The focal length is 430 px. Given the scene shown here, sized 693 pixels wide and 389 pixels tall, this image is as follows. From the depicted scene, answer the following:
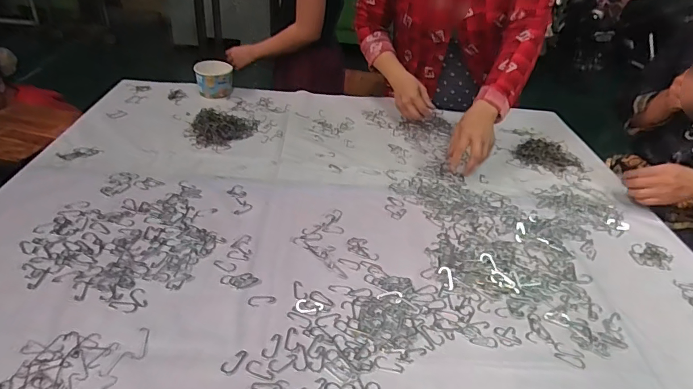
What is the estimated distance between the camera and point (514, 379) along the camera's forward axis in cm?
52.9

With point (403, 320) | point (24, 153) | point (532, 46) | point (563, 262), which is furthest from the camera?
point (24, 153)

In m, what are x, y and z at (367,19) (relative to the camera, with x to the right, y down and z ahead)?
(0.054, -0.445, 1.086)

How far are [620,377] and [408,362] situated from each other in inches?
10.69

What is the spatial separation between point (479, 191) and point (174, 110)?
2.415 ft

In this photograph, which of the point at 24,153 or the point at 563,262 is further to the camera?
the point at 24,153

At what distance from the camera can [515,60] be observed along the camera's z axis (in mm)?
890

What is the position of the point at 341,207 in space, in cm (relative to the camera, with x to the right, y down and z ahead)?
(-1.0, 2.3, 78.1)

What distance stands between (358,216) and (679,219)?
73.3cm

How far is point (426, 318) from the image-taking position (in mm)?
587

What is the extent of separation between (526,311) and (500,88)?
0.463m

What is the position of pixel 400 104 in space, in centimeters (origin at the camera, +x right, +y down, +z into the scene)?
(13.0, -21.7, 102.6)

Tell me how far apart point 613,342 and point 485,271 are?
0.185 m

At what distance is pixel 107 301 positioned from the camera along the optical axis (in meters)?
0.560

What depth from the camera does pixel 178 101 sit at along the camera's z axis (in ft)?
3.564

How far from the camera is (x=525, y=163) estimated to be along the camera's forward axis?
97.3 centimetres

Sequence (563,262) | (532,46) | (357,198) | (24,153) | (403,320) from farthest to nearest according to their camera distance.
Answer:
(24,153), (532,46), (357,198), (563,262), (403,320)

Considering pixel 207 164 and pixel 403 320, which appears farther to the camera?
pixel 207 164

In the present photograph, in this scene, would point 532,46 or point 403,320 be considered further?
point 532,46

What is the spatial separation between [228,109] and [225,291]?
23.77 inches

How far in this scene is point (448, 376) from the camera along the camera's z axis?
0.523 meters

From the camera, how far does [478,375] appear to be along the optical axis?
0.527 m

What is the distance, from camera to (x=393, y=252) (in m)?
0.692
